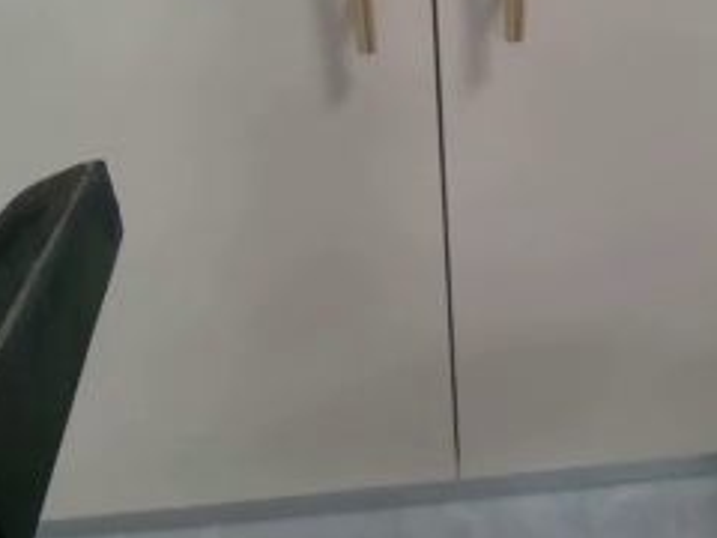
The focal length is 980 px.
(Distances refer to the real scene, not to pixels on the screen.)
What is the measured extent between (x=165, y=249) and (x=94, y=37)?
156 mm

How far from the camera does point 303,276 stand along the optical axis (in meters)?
0.656

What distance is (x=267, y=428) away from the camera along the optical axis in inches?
30.03

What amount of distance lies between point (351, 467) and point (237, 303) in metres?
0.214

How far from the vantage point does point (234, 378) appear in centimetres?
71.8

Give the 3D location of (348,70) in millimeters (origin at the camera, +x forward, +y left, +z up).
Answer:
(546, 6, 113)

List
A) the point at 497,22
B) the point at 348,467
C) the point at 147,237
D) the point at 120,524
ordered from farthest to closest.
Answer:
the point at 120,524 → the point at 348,467 → the point at 147,237 → the point at 497,22

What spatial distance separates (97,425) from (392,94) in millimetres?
354

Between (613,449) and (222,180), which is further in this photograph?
(613,449)

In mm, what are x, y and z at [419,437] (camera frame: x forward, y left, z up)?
(792, -50, -137)

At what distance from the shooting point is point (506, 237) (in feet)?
2.117

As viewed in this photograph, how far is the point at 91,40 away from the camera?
20.45 inches

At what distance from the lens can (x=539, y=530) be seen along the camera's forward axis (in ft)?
2.987

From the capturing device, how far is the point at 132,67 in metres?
0.533

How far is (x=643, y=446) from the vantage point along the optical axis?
0.819 m

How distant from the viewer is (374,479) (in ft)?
2.702

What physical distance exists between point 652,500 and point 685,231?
14.73 inches

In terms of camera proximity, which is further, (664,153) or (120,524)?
(120,524)

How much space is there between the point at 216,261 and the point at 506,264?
0.196 meters

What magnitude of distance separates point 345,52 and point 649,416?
0.432 metres

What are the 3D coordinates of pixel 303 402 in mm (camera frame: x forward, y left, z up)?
(745, 41, -101)

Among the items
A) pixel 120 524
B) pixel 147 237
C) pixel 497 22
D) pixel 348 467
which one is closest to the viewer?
pixel 497 22
